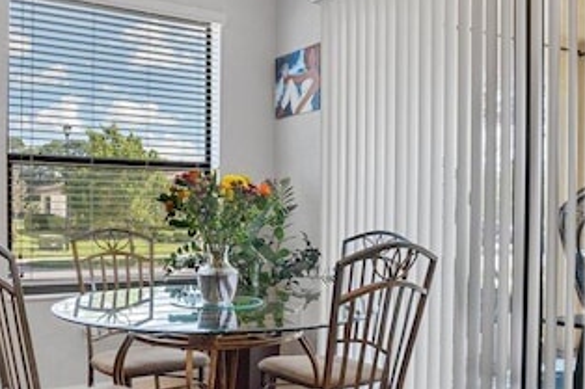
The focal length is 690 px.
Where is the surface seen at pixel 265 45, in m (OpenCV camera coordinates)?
(-0.19, -1.00, 4.68)

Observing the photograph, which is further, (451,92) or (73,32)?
(73,32)

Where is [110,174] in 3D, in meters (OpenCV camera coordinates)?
(-1.09, -0.12, 4.11)

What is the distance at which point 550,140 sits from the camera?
9.25ft

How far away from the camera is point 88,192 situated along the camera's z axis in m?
4.03

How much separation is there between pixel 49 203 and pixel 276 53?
5.96 feet

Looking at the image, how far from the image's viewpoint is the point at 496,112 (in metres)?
3.05

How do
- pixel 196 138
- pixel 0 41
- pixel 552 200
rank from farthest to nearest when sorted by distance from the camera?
pixel 196 138 → pixel 0 41 → pixel 552 200

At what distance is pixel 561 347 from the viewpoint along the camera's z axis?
2.76m

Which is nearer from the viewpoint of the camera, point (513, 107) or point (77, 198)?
point (513, 107)

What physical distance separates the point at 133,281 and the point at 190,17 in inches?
68.4

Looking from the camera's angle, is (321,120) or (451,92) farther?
(321,120)

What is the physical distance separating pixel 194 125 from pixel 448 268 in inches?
78.1

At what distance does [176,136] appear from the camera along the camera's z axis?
439 centimetres

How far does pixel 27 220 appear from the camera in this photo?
12.6ft

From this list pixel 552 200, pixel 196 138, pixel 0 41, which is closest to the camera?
pixel 552 200

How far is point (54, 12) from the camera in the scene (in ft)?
13.0

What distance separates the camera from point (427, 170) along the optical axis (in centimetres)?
340

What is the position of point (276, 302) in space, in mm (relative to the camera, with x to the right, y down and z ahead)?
(-66, 438, 2775)

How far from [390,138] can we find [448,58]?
533 millimetres

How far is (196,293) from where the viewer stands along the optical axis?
2.93m

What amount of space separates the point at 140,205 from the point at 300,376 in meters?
1.82

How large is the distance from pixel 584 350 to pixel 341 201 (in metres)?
1.67
